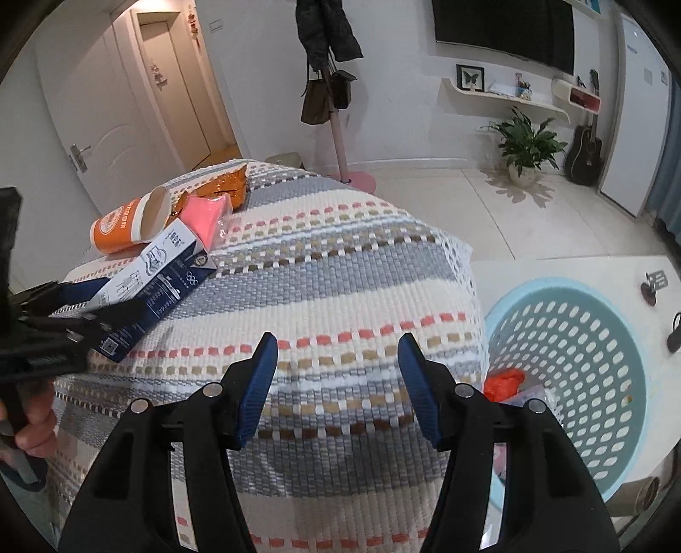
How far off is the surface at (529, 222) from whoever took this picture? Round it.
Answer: 119 cm, roughly.
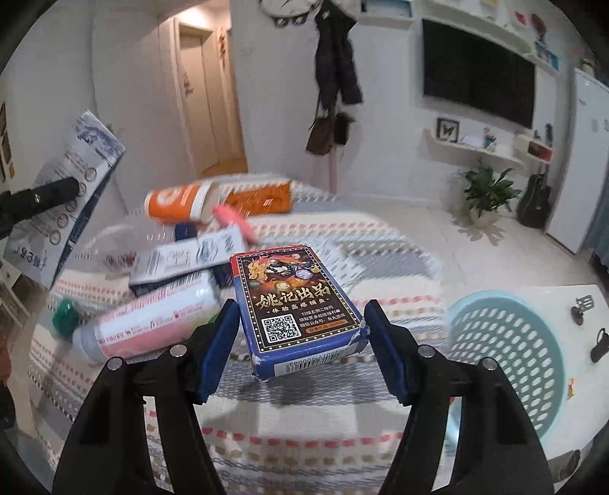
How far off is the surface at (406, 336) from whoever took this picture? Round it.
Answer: 8 cm, roughly.
